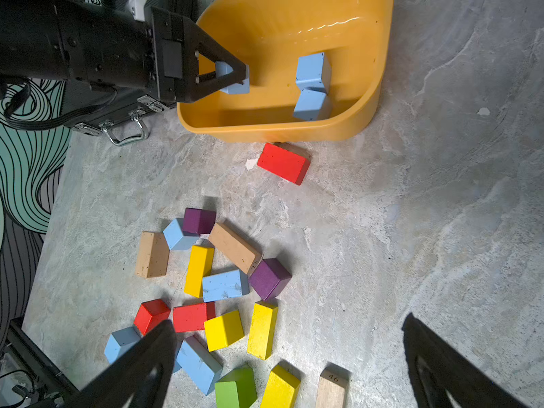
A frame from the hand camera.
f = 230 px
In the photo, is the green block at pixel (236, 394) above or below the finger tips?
Below

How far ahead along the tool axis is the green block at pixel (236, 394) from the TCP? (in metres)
0.065 metres

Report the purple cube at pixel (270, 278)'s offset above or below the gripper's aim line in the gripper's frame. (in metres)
Down: 0.085 metres

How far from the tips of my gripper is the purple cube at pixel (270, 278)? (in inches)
5.7 inches

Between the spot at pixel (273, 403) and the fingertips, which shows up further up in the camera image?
The fingertips

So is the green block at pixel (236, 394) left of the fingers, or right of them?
Left

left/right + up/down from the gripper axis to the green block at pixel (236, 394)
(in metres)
Left: 0.050 metres, down: 0.182 metres

